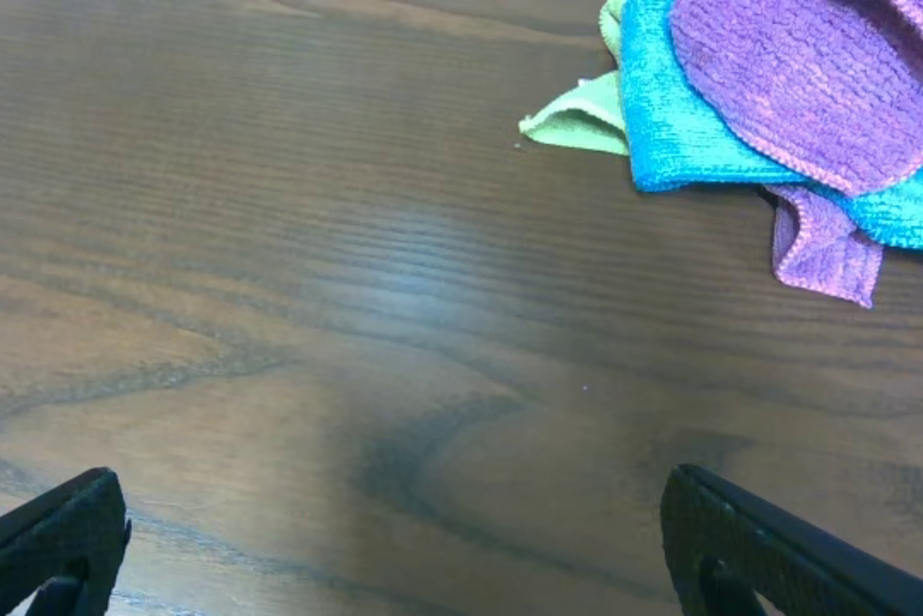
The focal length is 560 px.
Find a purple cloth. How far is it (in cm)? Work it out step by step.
Pixel: (828, 257)
Edge pixels: (775, 230), (881, 259)
Span in pixels = √((881 - 775)² + (259 - 230)²) = 110 px
Physical span ≈ 4.1 cm
Depth = focal length · physical span / span in pixels = 560 · 4.1 / 110 = 20.9 cm
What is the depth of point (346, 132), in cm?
24.1
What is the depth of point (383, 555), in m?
0.167
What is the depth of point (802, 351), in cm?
20.1
